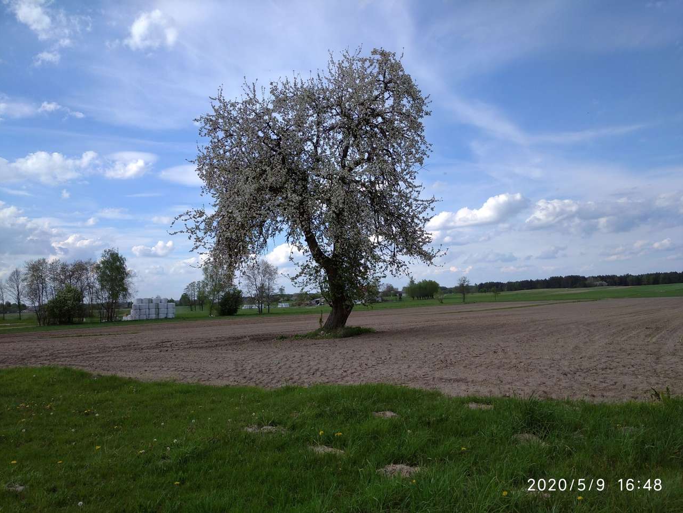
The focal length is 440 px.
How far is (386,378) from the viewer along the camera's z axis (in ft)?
36.8

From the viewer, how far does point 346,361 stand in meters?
14.8

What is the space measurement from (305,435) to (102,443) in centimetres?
311

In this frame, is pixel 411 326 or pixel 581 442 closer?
pixel 581 442

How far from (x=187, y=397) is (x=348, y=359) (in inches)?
271

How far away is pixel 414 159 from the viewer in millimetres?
23047

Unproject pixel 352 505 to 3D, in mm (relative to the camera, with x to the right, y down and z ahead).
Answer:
(103, 2379, 4243)

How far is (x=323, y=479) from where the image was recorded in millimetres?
4919

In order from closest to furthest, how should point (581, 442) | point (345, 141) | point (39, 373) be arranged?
point (581, 442)
point (39, 373)
point (345, 141)

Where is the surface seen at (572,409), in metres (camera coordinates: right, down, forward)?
(3.70, 2.44, 7.08)

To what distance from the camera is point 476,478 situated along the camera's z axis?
4568mm

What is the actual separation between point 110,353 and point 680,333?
27593 millimetres

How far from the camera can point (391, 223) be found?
23.2 meters

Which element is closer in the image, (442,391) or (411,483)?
(411,483)

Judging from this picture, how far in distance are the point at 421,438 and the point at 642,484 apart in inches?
96.1

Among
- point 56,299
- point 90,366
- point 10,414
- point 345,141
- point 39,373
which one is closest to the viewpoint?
point 10,414

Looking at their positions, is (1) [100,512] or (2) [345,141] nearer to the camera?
(1) [100,512]

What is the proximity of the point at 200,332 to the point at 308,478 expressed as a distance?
3287 cm

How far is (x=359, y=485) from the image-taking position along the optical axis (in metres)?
4.66

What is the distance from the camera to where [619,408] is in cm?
718

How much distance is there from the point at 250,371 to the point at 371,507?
32.3 ft

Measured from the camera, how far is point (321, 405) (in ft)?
25.0

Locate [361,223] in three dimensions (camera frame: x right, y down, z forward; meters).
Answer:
(0.98, -1.61, 21.25)
